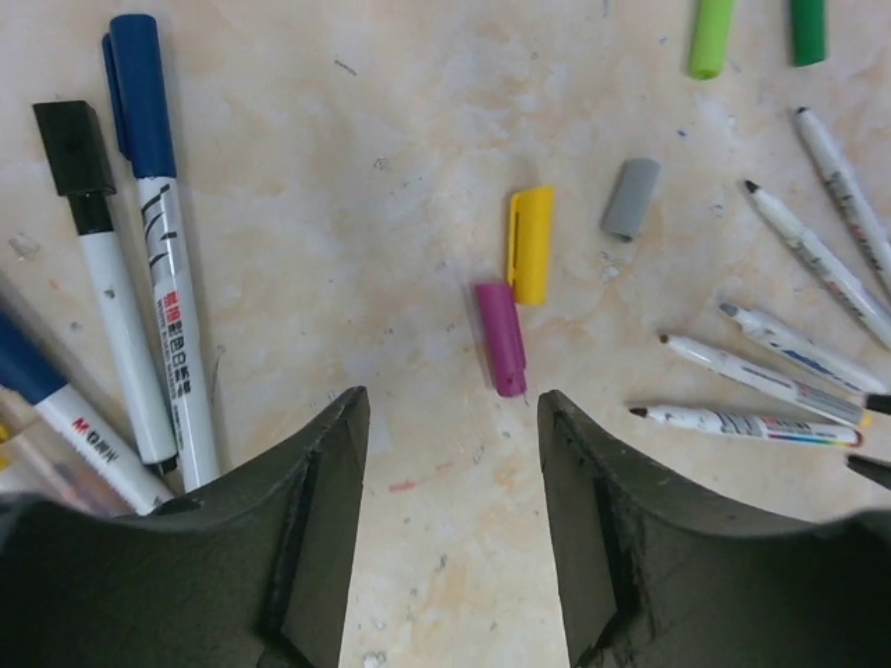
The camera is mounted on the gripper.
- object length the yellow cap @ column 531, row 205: 3.9 centimeters.
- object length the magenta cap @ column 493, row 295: 4.1 centimeters.
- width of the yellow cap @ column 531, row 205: 1.4 centimeters.
